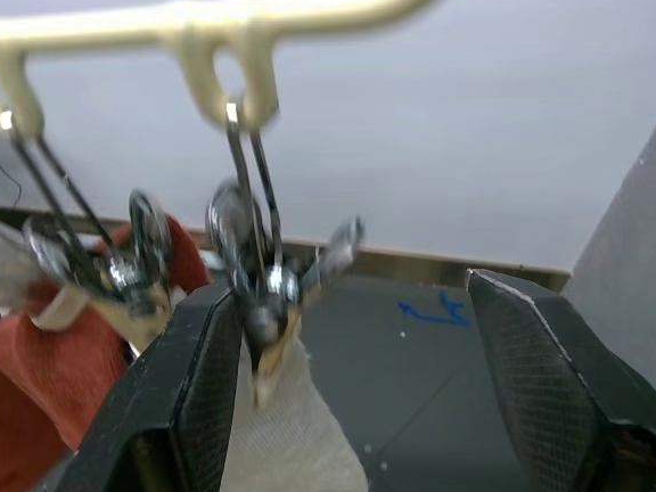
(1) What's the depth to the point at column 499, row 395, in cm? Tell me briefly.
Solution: Depth: 9.3 cm.
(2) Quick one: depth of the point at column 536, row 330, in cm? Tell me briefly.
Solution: About 7.5 cm from the camera.
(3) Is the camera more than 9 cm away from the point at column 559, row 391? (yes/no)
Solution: no
